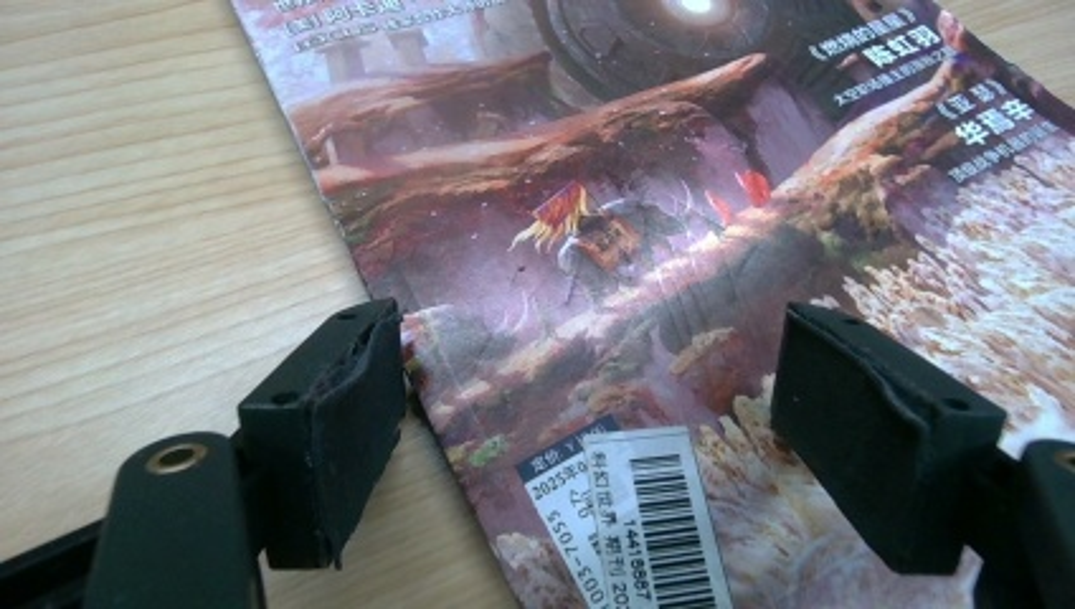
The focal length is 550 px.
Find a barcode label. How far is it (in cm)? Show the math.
Position in the image: (635, 521)
Edges: (600, 537), (706, 511)
Apparent size = √((706 - 600)² + (537 - 511)²) = 109 px
Physical size ≈ 1.8 cm
Distance = focal length · physical size / apparent size = 550 · 1.8 / 109 = 9.1 cm
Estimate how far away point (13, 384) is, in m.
0.099
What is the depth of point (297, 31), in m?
0.148
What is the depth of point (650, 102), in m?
0.139
